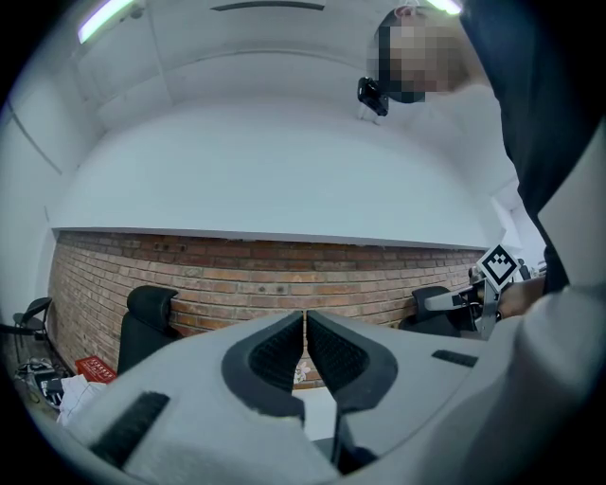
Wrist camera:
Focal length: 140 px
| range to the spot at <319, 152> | 80.7 centimeters |
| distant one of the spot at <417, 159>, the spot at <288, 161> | the spot at <417, 159> |
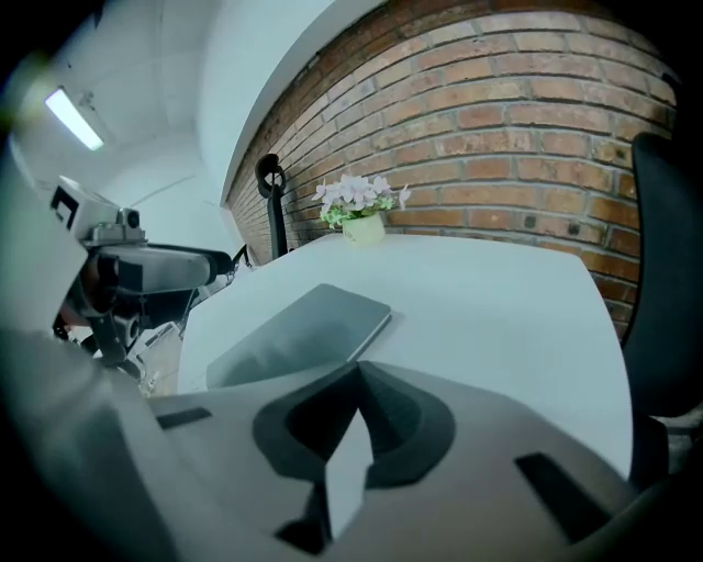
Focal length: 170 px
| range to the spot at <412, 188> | 42.8 centimeters |
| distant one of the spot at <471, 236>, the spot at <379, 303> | the spot at <471, 236> |
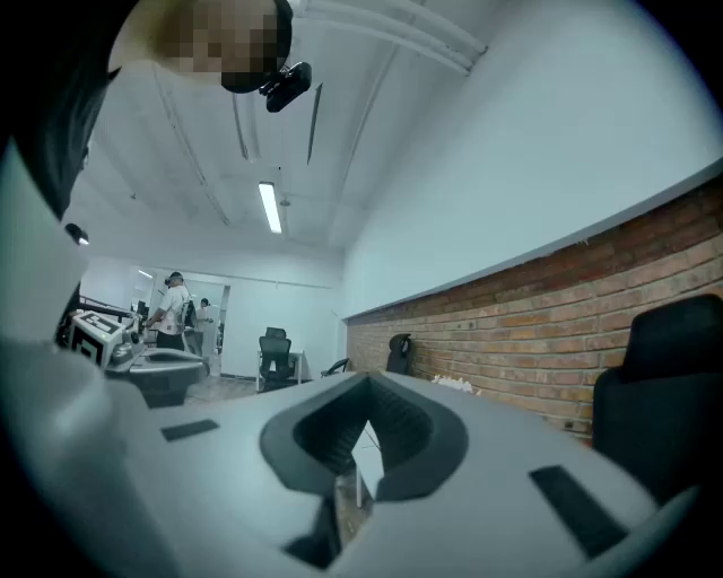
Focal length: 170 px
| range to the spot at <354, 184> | 219.5 centimeters |
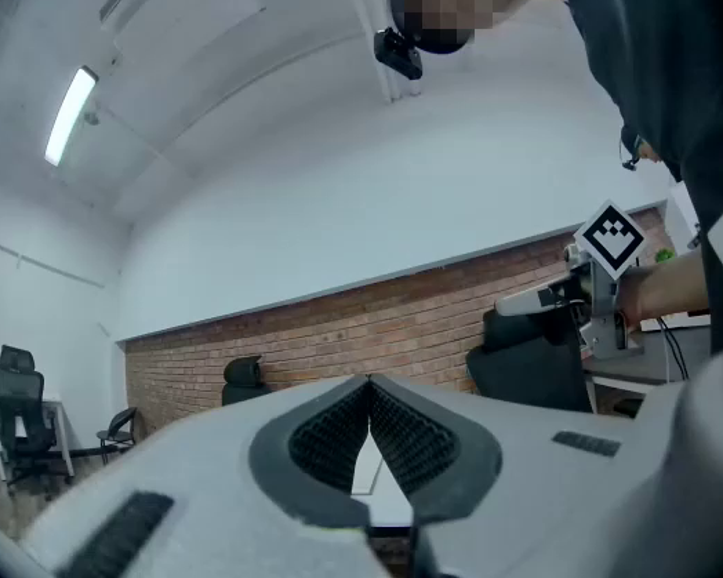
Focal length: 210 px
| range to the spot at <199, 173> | 170.4 centimeters |
